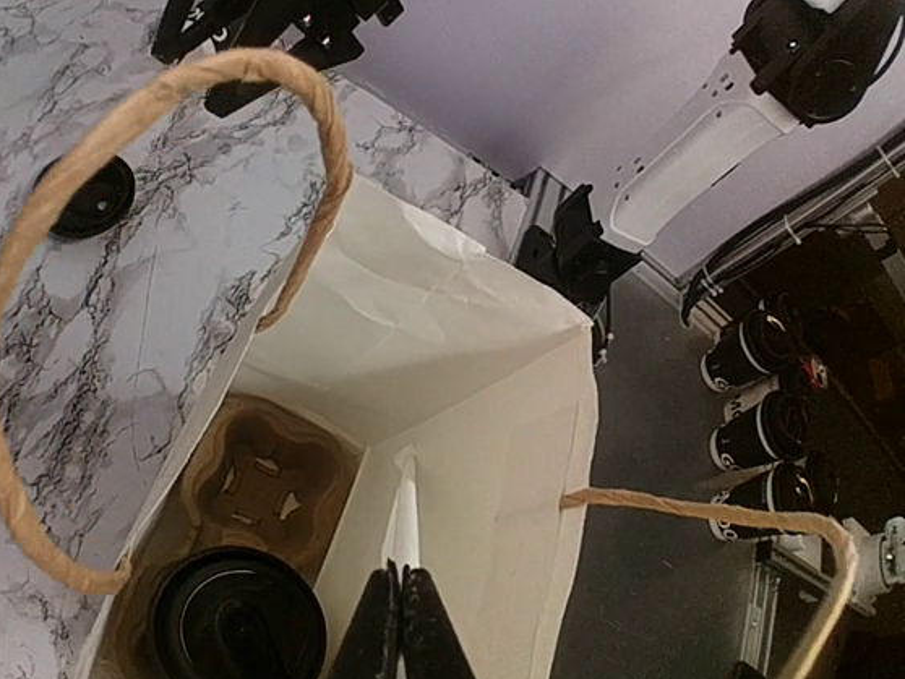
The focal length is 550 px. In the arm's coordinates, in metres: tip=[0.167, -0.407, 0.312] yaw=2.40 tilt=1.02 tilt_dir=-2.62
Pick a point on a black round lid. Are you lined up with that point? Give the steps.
Black round lid: pixel (235, 619)
Going straight down, the gripper lands at: (244, 585)
Error right in the picture ≈ -0.004 m
Error up in the picture ≈ -0.017 m
Picture right, in the arm's axes = (cos(yaw), sin(yaw)) = (cos(2.40), sin(2.40)) = (-0.737, 0.675)
Picture up, in the arm's axes = (-sin(yaw), cos(yaw)) = (-0.675, -0.737)
Move = error right · picture right + error up · picture up = -0.004 · (-0.737, 0.675) + (-0.017) · (-0.675, -0.737) = (0.014, 0.010) m
Target = tip + move = (0.167, -0.407) + (0.014, 0.010) = (0.181, -0.397) m
Distance to move = √(0.014² + 0.010²) = 0.017 m
Lined up (within 0.02 m)? 0.017 < 0.02, so yes
